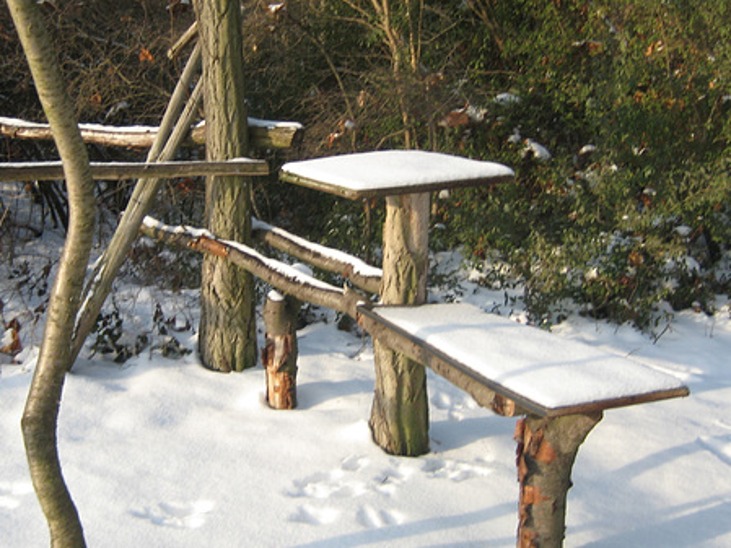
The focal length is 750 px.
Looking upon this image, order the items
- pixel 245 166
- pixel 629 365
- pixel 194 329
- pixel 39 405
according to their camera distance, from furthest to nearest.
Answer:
pixel 194 329 > pixel 245 166 > pixel 629 365 > pixel 39 405

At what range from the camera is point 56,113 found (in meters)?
1.63

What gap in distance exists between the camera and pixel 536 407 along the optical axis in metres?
2.12

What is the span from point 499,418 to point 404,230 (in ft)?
4.23

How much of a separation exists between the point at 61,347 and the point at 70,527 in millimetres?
543

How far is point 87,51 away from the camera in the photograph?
5517mm

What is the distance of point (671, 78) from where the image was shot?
18.5 ft

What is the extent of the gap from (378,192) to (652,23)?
157 inches

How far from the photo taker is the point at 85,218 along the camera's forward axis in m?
1.78

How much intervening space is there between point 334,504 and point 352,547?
0.98 feet

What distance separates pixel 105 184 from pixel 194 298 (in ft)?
5.57

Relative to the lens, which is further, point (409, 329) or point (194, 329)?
point (194, 329)

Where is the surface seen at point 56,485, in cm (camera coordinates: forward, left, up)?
(204, 85, -58)

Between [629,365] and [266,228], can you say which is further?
[266,228]

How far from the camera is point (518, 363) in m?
2.43

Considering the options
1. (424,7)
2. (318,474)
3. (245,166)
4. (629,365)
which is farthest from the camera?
(424,7)

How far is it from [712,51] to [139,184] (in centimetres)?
435

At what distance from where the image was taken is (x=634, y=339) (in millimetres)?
5491

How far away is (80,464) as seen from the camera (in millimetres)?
3063

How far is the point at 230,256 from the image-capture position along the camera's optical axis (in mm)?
3839

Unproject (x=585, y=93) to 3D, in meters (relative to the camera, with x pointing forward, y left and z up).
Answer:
(5.70, -1.65, 1.36)

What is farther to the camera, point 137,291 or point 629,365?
point 137,291

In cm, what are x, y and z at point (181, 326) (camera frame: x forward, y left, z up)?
(473, 117, -33)
